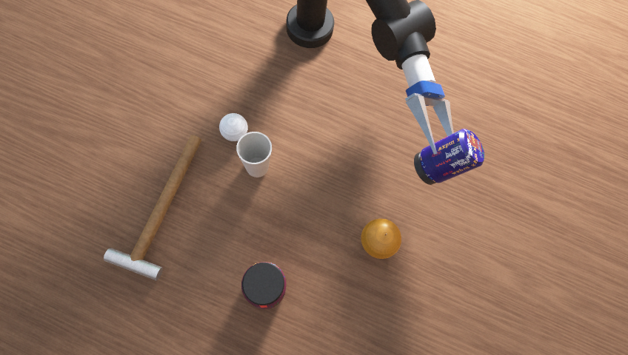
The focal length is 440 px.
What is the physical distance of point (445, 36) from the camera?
1095 millimetres

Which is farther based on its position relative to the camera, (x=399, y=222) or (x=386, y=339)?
(x=399, y=222)

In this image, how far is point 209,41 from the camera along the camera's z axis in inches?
41.10

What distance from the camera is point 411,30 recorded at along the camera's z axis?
846mm

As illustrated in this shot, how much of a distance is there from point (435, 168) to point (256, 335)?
46.3 centimetres

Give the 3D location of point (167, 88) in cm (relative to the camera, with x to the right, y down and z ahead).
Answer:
(-33.4, -20.4, 99.7)

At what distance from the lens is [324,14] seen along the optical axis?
100.4 centimetres

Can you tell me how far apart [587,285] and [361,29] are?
0.766 meters

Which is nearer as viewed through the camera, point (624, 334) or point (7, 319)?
point (7, 319)

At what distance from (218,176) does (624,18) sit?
3.706ft

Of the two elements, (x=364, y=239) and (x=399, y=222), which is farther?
(x=399, y=222)

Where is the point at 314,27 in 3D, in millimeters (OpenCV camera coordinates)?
(1, -350, 1019)

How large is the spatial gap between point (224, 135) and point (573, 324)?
2.677 feet

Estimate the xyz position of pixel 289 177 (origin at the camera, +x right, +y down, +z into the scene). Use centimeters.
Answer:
(-5.4, -0.1, 94.8)

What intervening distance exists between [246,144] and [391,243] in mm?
349

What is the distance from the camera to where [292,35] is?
1036mm

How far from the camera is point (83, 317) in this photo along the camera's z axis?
0.829 m

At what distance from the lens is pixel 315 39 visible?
3.369ft

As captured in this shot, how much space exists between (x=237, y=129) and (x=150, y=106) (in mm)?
222

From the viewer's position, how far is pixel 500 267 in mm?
915

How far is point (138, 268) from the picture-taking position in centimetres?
84.0
